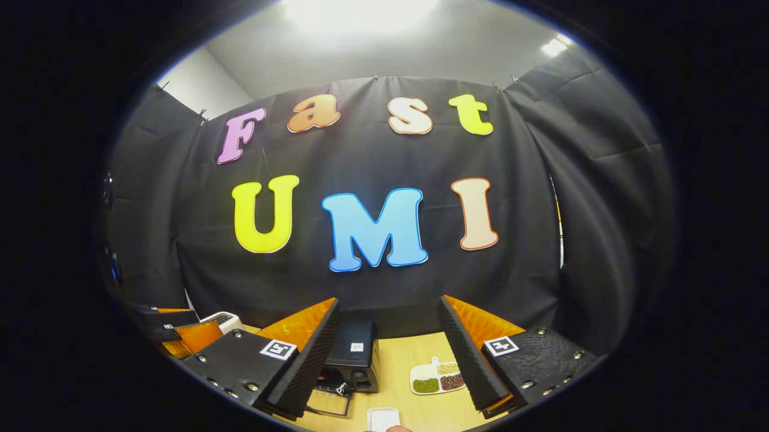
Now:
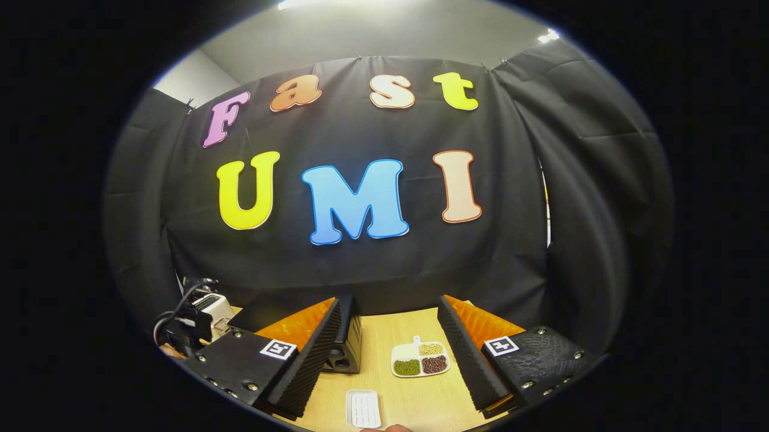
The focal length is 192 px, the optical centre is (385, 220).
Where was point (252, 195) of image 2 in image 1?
[269, 219]
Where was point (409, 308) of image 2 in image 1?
[427, 331]
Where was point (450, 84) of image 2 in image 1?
[465, 107]
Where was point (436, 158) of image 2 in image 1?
[454, 186]
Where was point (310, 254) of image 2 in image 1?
[328, 280]
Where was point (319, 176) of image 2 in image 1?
[340, 204]
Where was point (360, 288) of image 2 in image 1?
[379, 313]
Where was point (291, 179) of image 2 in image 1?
[310, 205]
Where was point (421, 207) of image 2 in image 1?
[440, 235]
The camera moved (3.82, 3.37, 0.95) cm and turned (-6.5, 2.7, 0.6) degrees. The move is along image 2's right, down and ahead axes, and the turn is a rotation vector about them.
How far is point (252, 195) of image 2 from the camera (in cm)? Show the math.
Same point in image 1: (269, 219)
Lens distortion: too large to triangulate
Estimated depth ≈ 57.3 cm
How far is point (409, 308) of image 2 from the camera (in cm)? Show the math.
Same point in image 1: (427, 331)
Lens distortion: too large to triangulate
Estimated depth ≈ 64.8 cm
